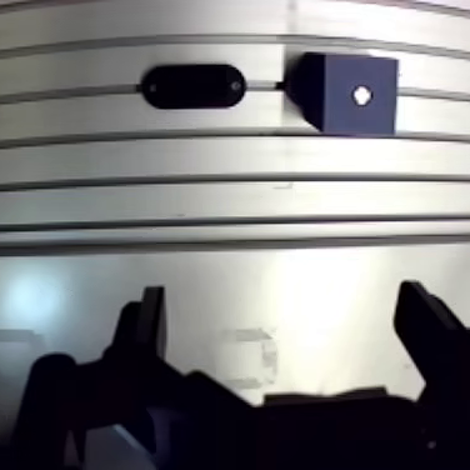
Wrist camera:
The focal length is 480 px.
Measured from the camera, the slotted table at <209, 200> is 20.6 in away.
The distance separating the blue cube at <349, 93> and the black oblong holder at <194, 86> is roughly 6.0 in.
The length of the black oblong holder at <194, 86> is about 4.4 in.
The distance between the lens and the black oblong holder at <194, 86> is 18.1 in.
